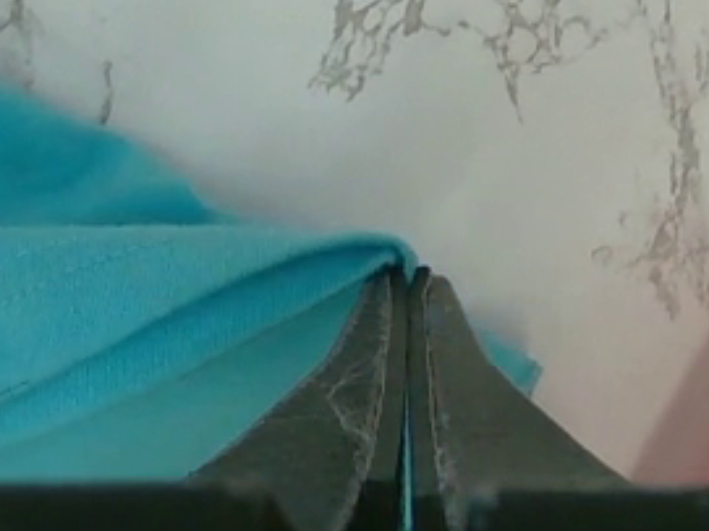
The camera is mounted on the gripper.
How long would a straight line from the spot at (126,43) to the spot at (589,252) be, in cm? Roughly is fine. Digits only.

13

How far off is the spot at (589,252) from whoever took this picture, in cm? Roughly is fine. Digits only.

27

If I'm looking through this camera, how far away is the spot at (472,268), in cm? Roughly is fine. Digits only.

25

Tell me if the spot at (137,427) is nearer to the camera than 10 cm. True or false?

false

Could you estimate how far the spot at (30,391) is from the camera, in cm? Roughly is fine. Digits only.

19

In three-dimensional space, how far apart are the spot at (98,37) and the spot at (472,268), in cm? Roughly is fine. Digits only.

10

